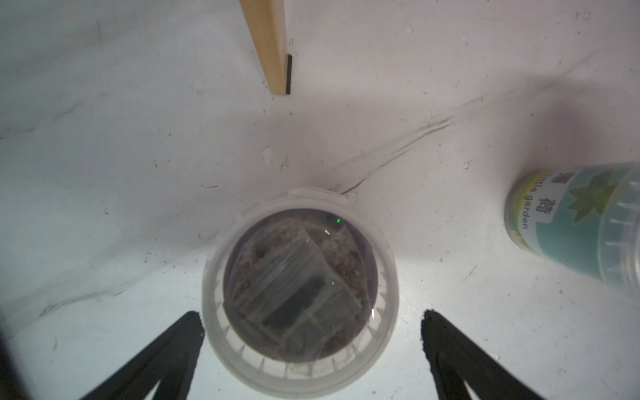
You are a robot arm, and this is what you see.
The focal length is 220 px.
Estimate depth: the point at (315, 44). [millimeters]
Around 127 millimeters.

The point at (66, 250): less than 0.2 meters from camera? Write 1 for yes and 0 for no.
1

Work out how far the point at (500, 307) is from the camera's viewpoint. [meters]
Around 0.154 meters.

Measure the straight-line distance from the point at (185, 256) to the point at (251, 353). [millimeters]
Around 78 millimeters.

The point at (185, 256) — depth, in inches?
Around 5.3 inches.

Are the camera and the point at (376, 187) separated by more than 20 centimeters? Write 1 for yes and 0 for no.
0

